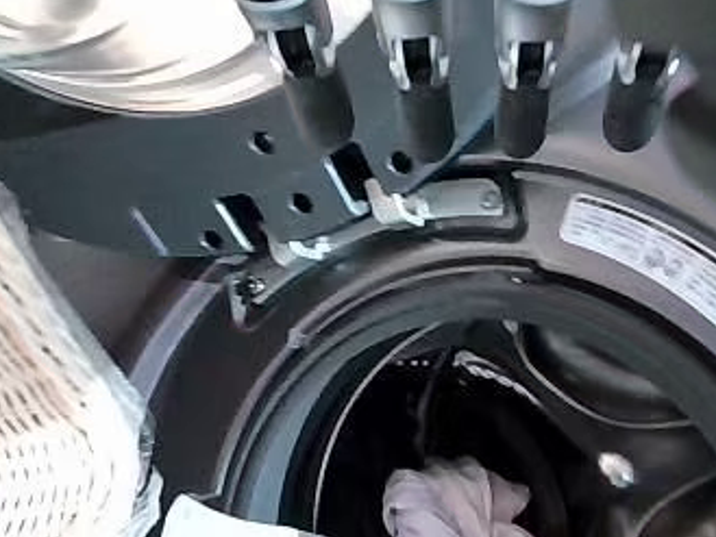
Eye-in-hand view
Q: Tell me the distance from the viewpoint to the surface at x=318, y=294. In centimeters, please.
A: 40.1 cm
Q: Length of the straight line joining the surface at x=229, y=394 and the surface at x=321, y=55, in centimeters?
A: 32.0 cm
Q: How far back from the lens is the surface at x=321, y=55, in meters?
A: 0.137 m
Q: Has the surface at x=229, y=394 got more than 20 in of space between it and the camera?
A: no
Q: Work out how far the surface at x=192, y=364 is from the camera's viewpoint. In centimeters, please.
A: 43.4 cm
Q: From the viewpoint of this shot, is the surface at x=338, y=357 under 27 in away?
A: yes
